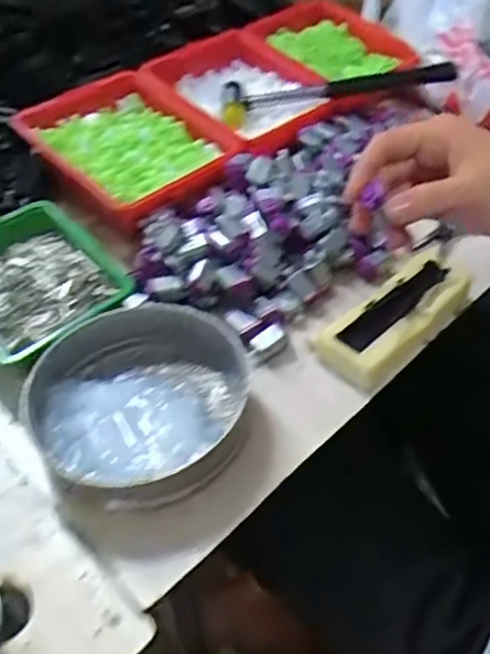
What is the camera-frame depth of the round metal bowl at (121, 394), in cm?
42.2
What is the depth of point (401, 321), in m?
0.464
